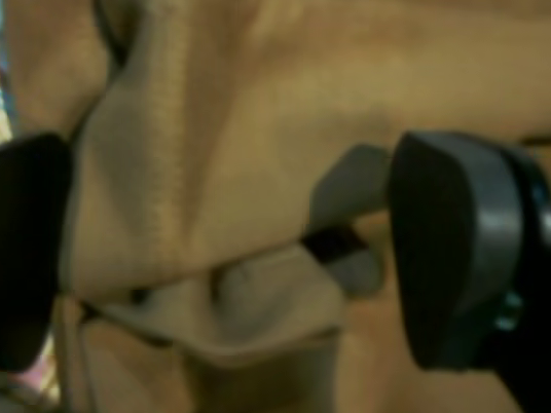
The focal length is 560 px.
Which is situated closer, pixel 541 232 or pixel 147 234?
pixel 541 232

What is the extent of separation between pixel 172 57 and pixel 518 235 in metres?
0.06

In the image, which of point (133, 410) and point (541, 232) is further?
point (133, 410)

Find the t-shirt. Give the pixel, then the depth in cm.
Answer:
[402,36], 12.5 cm

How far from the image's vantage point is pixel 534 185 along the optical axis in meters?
0.08

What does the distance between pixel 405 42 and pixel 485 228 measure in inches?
2.52

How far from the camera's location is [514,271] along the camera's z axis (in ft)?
0.25

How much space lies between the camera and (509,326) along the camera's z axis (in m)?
0.08

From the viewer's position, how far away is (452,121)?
0.13 meters

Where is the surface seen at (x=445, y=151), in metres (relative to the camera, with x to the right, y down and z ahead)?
(0.025, -0.008, 0.084)

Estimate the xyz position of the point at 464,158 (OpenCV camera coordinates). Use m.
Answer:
(0.027, -0.007, 0.080)

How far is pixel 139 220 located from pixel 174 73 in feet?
0.09

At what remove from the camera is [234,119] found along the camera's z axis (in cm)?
11.1

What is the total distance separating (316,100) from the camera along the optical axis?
0.12 m

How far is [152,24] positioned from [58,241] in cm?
4.1

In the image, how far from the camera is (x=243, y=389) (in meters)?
0.12

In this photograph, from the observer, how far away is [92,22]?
3.89 inches

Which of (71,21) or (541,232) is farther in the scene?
(71,21)
